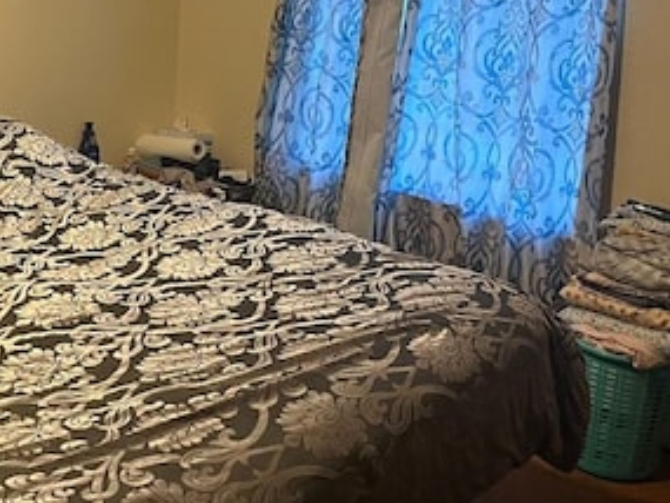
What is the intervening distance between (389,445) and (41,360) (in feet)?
2.13

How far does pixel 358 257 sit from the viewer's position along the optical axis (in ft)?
9.12

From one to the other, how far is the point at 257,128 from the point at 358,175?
0.47m

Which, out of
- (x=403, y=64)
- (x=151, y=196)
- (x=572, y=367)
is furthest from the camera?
(x=403, y=64)

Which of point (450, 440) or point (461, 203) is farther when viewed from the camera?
point (461, 203)

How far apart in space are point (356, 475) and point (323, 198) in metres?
2.11

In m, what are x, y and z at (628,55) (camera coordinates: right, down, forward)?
(0.85, -0.57, 3.39)

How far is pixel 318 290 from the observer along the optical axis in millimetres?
2543

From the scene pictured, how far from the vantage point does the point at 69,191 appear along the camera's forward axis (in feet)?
10.1

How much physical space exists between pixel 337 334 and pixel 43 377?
1.92ft

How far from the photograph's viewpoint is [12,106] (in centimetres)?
368

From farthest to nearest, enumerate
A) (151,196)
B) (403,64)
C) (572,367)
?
(403,64), (151,196), (572,367)

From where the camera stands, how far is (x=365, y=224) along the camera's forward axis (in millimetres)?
3872

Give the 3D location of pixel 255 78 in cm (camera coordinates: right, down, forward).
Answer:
(-29, -63, 414)

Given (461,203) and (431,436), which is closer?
(431,436)

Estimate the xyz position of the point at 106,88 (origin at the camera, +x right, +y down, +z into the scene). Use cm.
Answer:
(-81, -58, 401)

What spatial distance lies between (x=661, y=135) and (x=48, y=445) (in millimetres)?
2202

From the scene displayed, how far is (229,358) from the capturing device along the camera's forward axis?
2.16 meters

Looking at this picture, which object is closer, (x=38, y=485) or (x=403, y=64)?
(x=38, y=485)

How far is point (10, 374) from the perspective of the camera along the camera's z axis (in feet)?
6.68

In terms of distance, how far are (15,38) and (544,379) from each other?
2063 mm

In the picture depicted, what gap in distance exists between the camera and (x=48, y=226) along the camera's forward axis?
284 centimetres

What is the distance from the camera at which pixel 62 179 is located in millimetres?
3155
